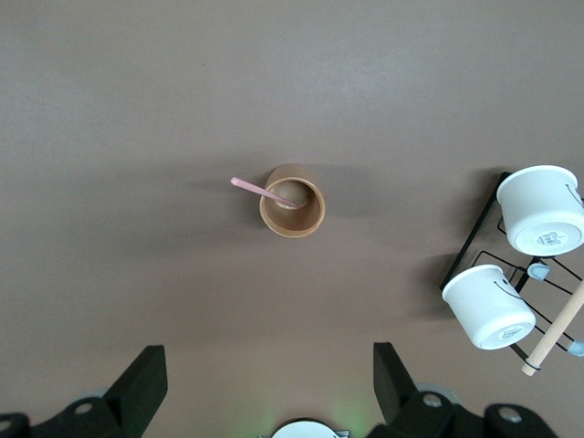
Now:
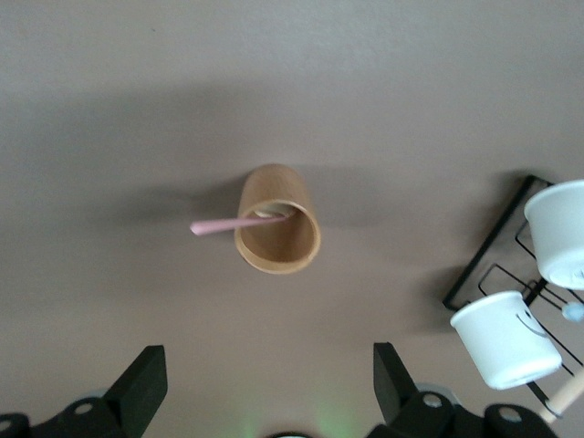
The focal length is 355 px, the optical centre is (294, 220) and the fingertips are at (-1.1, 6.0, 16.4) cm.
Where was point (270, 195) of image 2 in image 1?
[288, 175]
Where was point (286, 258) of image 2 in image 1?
[299, 228]
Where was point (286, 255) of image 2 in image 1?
[299, 226]
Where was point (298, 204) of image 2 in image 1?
[308, 180]
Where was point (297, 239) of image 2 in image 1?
[309, 215]
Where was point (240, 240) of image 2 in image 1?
[264, 209]
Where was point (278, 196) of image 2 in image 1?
[294, 175]
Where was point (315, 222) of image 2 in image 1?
[321, 195]
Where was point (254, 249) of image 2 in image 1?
[274, 220]
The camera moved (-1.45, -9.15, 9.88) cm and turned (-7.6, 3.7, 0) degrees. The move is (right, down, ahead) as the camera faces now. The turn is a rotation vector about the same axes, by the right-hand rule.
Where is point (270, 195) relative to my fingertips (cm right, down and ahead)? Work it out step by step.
Match in image 1: (288, 175)
Lens distortion: small
With the camera's turn undone = (288, 175) rotated by (7.6, -3.7, 0) degrees = (265, 126)
Parallax in y = 126 - 195 = -69 px
Pixels from centre = 126 - 220 = -94 px
Depth = (focal length * move down - pixels from centre * move ahead) / parallax = (355 * (-9.15) - (-94) * 9.88) / (-69) = (-3248.25 - (-928.72)) / (-69) = -2319.53 / (-69) = 33.6 cm
Right of the camera = (x - centre x) * depth / focal length = (270 - 294) * 33.6 / 355 = -2.3 cm
Down from the camera = (y - centre y) * depth / focal length = (195 - 220) * 33.6 / 355 = -2.4 cm
Offset = (right, down, depth) - fingertips = (-2.3, -2.4, 33.6) - (-1.1, 6.0, 16.4) = (-1.2, -8.4, 17.2) cm
Between the fingers? no
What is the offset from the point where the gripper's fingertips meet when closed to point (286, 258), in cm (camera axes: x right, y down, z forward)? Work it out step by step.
Match in image 1: (299, 228)
Lens distortion: small
With the camera's turn undone = (299, 228) rotated by (7.6, -3.7, 0) degrees = (276, 181)
Parallax in y = 181 - 258 = -77 px
Pixels from centre = 181 - 220 = -39 px
Depth = (focal length * move down - pixels from centre * move ahead) / parallax = (355 * (-9.15) - (-39) * 9.88) / (-77) = (-3248.25 - (-385.32)) / (-77) = -2862.93 / (-77) = 37.2 cm
Right of the camera = (x - centre x) * depth / focal length = (286 - 294) * 37.2 / 355 = -0.8 cm
Down from the camera = (y - centre y) * depth / focal length = (258 - 220) * 37.2 / 355 = 4.0 cm
Offset = (right, down, depth) - fingertips = (-0.8, 4.0, 37.2) - (-1.1, 6.0, 16.4) = (0.3, -2.0, 20.8) cm
Between the fingers? no
